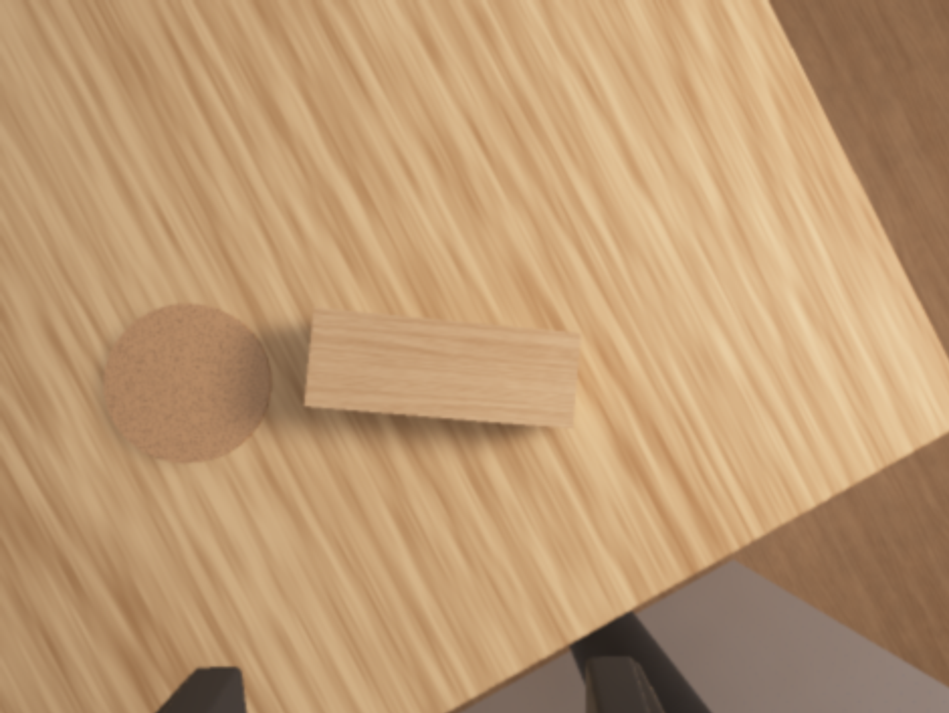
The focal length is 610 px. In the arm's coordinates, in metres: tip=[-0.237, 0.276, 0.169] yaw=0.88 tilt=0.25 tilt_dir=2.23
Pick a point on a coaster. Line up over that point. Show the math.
Coaster: pixel (186, 382)
Going straight down, the gripper lands at: (453, 491)
Error right in the image ≈ -0.155 m
Error up in the image ≈ 0.069 m
Image right, in the arm's axes = (cos(yaw), sin(yaw)) = (cos(0.88), sin(0.88)) = (0.637, 0.771)
Image up, in the arm's axes = (-sin(yaw), cos(yaw)) = (-0.771, 0.637)
Move = error right * image right + error up * image up = -0.155 * (0.637, 0.771) + 0.069 * (-0.771, 0.637) = (-0.152, -0.076) m
New position = tip + move = (-0.237, 0.276) + (-0.152, -0.076) = (-0.389, 0.200) m
Length of the move = sqrt((-0.152)^2 + (-0.076)^2) = 0.170 m
Lined up before the move (within 0.02 m)? 0.170 >= 0.02, so no
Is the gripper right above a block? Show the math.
Block: pixel (443, 368)
Going straight down, the gripper lands at: (453, 491)
Error right in the image ≈ -0.004 m
Error up in the image ≈ 0.074 m
Image right, in the arm's axes = (cos(yaw), sin(yaw)) = (cos(0.88), sin(0.88)) = (0.637, 0.771)
Image up, in the arm's axes = (-sin(yaw), cos(yaw)) = (-0.771, 0.637)
Move = error right * image right + error up * image up = -0.004 * (0.637, 0.771) + 0.074 * (-0.771, 0.637) = (-0.060, 0.044) m
New position = tip + move = (-0.237, 0.276) + (-0.060, 0.044) = (-0.297, 0.320) m
Length of the move = sqrt((-0.060)^2 + 0.044^2) = 0.074 m
Lined up (within 0.02 m)? 0.074 >= 0.02, so no
